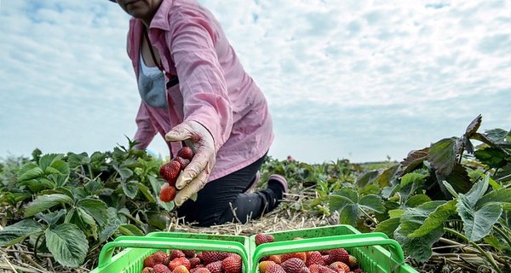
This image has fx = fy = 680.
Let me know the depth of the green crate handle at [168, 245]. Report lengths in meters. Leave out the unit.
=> 0.875
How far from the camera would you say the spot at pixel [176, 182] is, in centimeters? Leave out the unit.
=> 101.5
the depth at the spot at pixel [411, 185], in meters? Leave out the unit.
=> 1.093
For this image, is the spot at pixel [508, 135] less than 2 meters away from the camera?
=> yes
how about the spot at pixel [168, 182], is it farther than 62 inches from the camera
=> no
